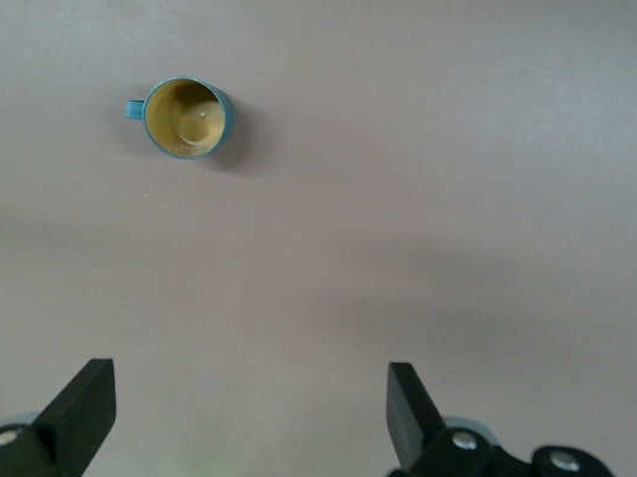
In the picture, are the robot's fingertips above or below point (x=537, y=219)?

below

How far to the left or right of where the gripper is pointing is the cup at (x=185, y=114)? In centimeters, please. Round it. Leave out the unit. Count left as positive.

11

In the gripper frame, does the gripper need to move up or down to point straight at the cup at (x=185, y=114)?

up

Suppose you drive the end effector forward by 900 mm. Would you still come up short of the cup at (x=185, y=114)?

no

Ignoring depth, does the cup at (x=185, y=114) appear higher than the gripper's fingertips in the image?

yes

